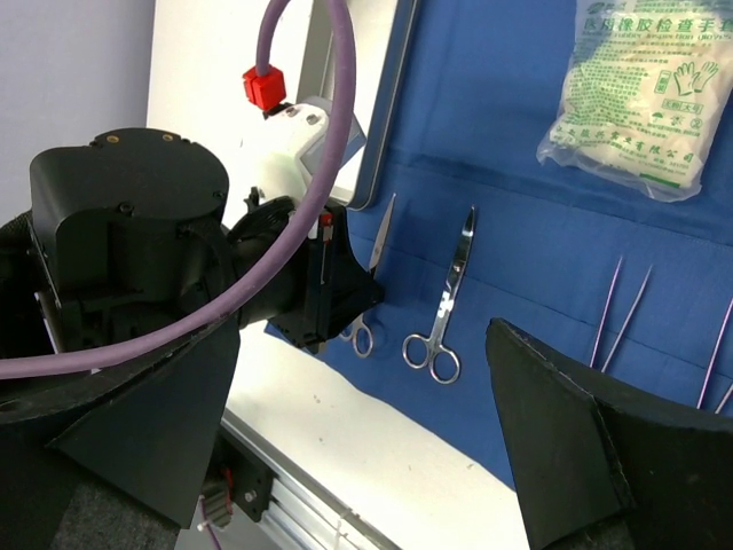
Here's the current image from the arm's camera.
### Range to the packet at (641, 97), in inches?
Approximately 9.1 inches

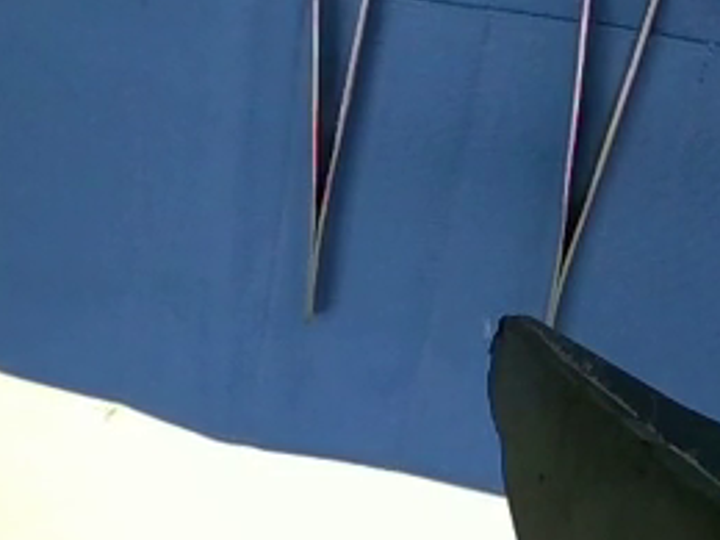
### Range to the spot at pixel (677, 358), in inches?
Approximately 10.7 inches

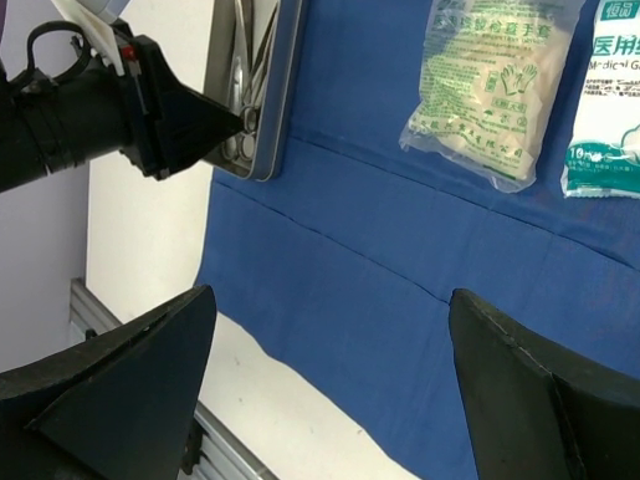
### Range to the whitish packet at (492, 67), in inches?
Approximately 9.9 inches

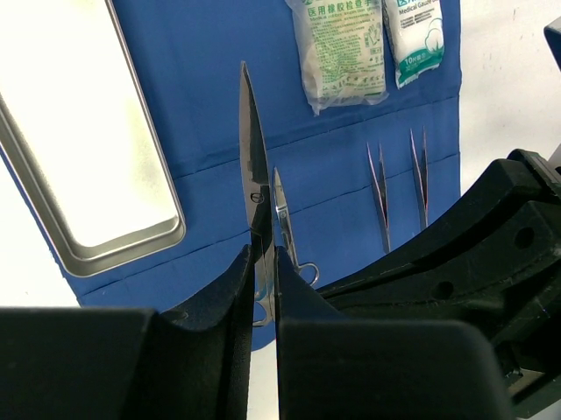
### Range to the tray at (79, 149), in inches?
Approximately 9.7 inches

